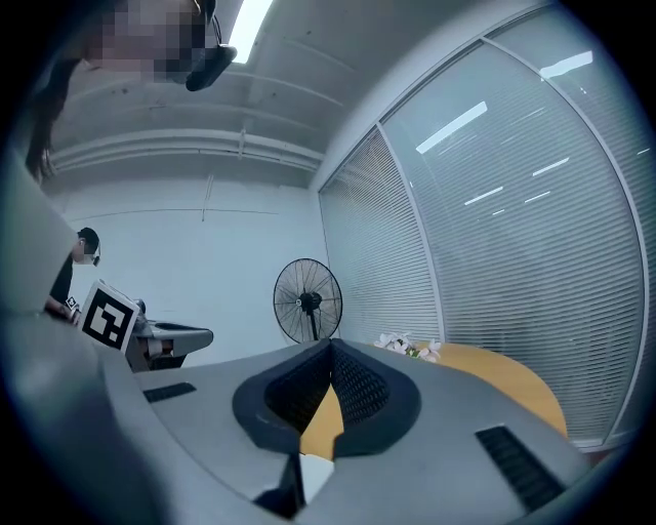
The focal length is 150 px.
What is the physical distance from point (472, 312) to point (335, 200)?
150.4 centimetres

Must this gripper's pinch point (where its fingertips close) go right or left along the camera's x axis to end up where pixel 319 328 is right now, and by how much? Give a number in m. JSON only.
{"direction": "left", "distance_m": 0.103}

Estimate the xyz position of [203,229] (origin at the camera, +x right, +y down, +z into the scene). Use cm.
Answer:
(-136.3, -36.0, 136.9)

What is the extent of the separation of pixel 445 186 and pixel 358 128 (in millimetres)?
1099

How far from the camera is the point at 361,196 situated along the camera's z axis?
1272mm

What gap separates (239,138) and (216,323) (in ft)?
6.190

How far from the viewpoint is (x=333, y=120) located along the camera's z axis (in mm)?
1558

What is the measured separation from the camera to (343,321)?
1502 mm

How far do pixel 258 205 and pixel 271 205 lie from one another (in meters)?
0.152

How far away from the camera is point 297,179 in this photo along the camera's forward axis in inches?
82.60

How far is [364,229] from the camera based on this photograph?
4.127 feet

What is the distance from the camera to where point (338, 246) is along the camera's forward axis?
61.72 inches

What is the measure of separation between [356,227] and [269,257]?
0.986 m

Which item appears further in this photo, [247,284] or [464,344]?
[247,284]

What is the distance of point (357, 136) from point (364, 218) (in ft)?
2.801

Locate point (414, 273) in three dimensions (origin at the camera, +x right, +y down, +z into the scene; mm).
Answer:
(516, 64, 893)

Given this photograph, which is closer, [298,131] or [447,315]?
[447,315]

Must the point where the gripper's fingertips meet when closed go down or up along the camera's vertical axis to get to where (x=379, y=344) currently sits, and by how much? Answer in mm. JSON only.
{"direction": "down", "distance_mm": 223}

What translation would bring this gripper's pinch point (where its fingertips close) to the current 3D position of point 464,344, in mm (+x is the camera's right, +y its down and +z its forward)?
(708, 373, 503)

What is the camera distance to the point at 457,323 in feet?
2.160

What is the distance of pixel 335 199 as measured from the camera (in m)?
1.596

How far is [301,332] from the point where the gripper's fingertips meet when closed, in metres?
1.426

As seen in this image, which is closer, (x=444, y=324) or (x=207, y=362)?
(x=444, y=324)

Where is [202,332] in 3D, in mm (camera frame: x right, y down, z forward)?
(-200, 109, 189)

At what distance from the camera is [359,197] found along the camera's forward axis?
129.8cm

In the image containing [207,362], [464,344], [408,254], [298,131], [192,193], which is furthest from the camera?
[298,131]

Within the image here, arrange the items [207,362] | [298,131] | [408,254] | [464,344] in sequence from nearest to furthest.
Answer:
[464,344]
[408,254]
[207,362]
[298,131]
